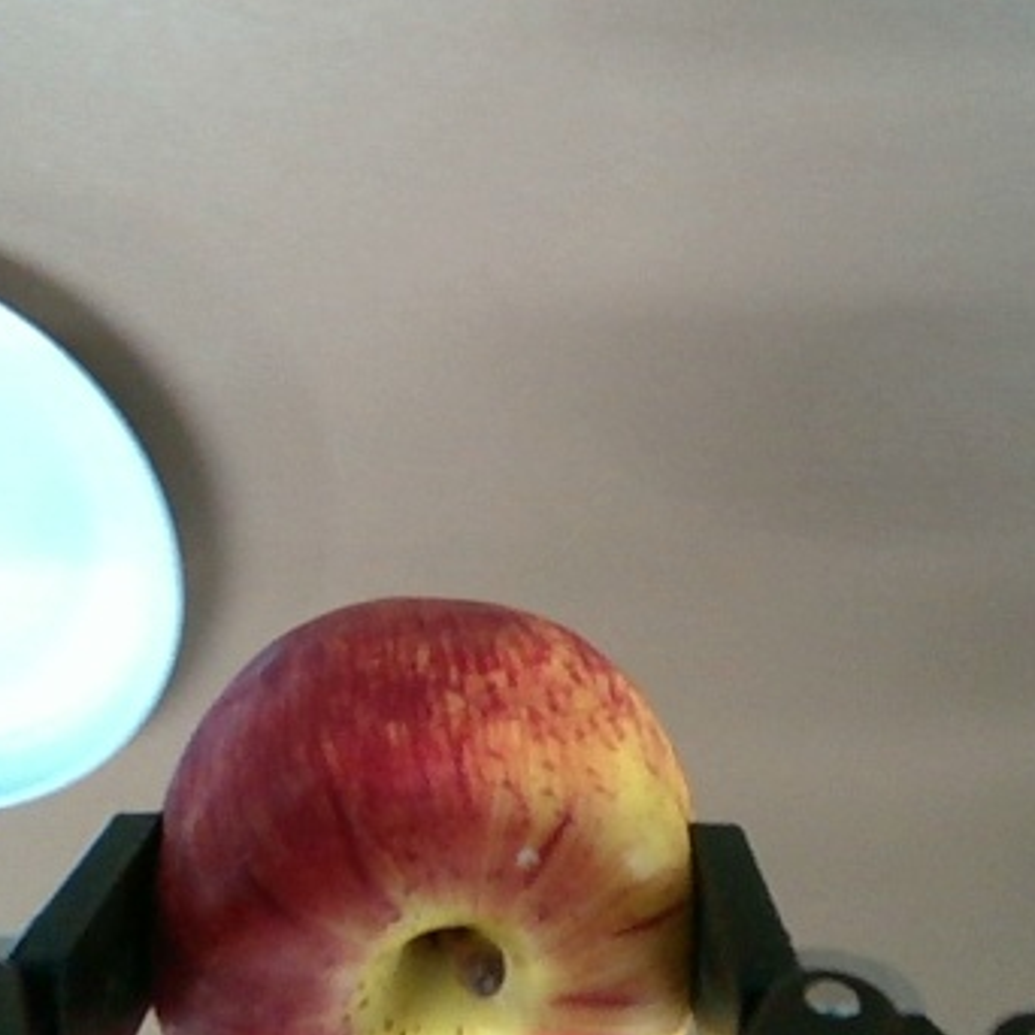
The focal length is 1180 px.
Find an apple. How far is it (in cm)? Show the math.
Location: (425, 903)
Endpoints: (158, 891), (688, 891)
Size in pixels = 688 - 158 = 530 px
Physical size ≈ 6.4 cm
Depth = focal length × physical size / size in pixels = 1180 × 6.4 / 530 = 14.2 cm
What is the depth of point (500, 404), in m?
0.36
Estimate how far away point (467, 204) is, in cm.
33.5
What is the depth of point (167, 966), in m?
0.14
